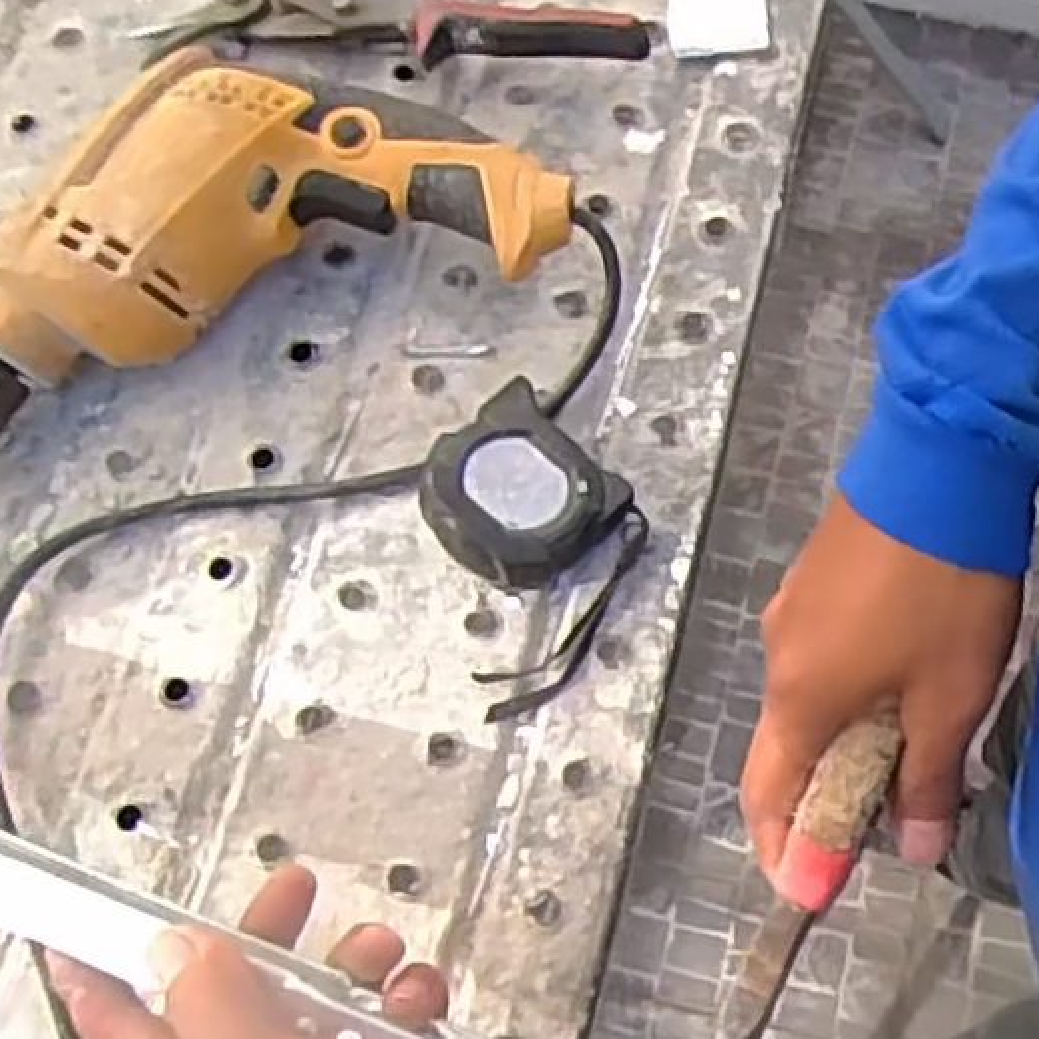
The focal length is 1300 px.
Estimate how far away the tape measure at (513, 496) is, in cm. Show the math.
Opposite edges: (441, 435), (571, 568)
True span ~ 7.2 cm
Span in the image = sqrt((571 - 441)**2 + (568 - 435)**2) = 186 px
Depth = focal length * true span / span in the image = 1300 * 7.2 / 186 = 50.3 cm
